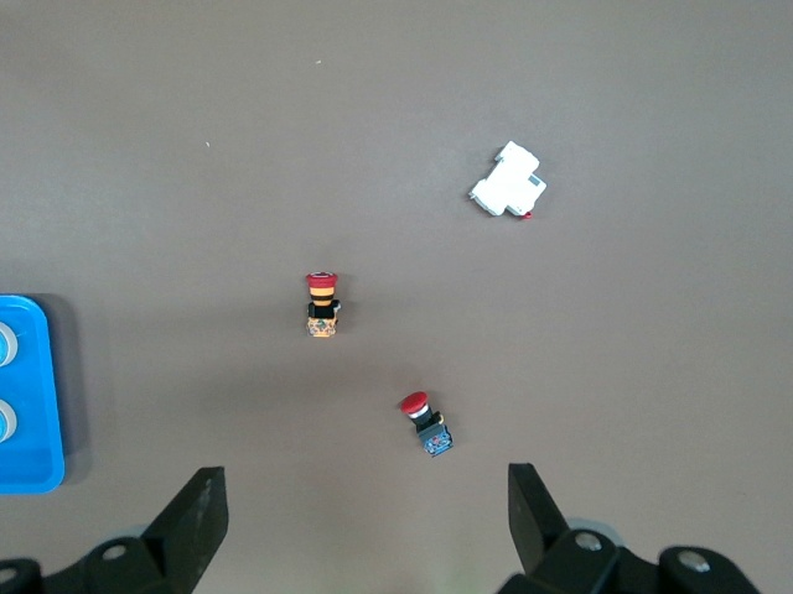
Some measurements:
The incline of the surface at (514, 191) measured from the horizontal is 0°.
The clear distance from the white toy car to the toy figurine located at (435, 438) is 24 centimeters.
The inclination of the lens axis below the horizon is 81°.
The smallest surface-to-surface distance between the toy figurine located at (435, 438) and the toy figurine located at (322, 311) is 13 centimeters.
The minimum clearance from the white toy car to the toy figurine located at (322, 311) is 18 centimeters.
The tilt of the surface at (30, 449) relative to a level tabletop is 1°.
